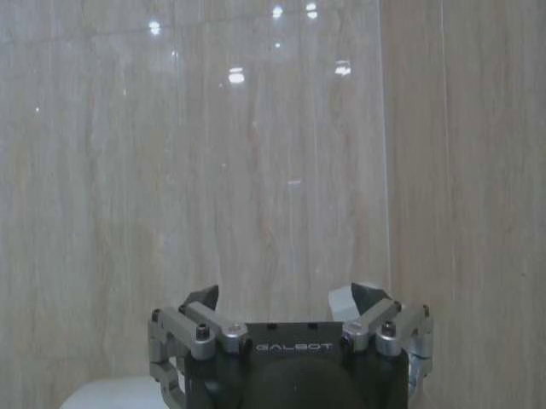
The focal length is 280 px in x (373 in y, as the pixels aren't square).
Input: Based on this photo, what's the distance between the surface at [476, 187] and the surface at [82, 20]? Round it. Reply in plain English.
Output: Straight line: 0.87 meters.
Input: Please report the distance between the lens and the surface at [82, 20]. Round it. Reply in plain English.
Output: I'd estimate 0.68 meters.
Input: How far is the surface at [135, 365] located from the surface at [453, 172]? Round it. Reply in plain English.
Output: Approximately 0.73 meters.
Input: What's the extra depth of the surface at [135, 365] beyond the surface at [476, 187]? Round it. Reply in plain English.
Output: I'd say 0.33 meters.
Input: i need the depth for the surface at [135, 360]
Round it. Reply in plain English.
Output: It's 0.67 meters away.
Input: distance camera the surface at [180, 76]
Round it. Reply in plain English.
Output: About 0.66 meters from the camera.
